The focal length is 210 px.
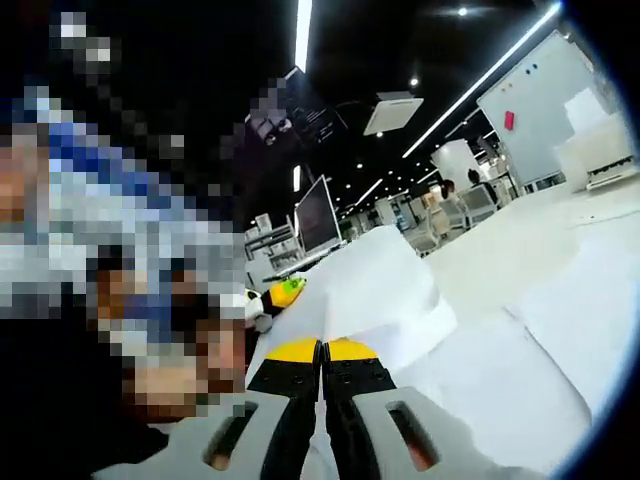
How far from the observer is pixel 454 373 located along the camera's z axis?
123 millimetres

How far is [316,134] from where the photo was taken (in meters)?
0.71

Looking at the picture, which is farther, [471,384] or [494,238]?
[494,238]

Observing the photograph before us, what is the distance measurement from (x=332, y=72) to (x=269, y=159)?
2.10 meters

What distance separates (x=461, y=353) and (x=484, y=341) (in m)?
0.03

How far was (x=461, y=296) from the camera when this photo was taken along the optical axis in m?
0.25

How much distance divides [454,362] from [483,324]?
61mm

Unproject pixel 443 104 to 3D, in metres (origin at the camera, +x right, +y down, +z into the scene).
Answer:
(2.359, -2.667, 2.877)

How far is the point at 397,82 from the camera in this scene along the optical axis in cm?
229.9

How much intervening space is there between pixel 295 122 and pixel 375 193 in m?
4.26

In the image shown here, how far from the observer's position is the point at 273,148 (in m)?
0.81

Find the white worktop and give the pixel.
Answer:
[519,245]

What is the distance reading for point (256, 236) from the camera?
4.67m

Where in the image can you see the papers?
(376, 284)

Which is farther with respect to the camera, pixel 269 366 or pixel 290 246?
pixel 290 246

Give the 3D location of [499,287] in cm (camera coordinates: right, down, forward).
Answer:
(24.1, 6.0, 20.2)

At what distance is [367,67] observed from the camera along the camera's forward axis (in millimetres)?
1961

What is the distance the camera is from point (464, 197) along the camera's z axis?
7.668ft

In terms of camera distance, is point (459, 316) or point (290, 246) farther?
point (290, 246)
